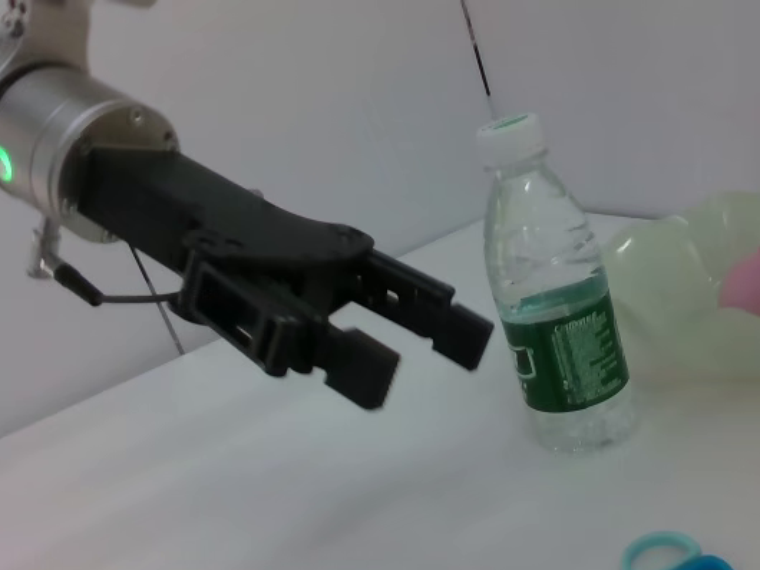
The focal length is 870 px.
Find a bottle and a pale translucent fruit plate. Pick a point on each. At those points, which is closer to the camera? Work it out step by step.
Bottle: at (544, 264), depth ≈ 43.0 cm
Pale translucent fruit plate: at (668, 264), depth ≈ 60.6 cm
Compare the depths: 43.0 < 60.6
Closer: bottle
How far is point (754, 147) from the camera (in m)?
0.667
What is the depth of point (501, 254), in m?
0.437
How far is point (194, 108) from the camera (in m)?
0.805
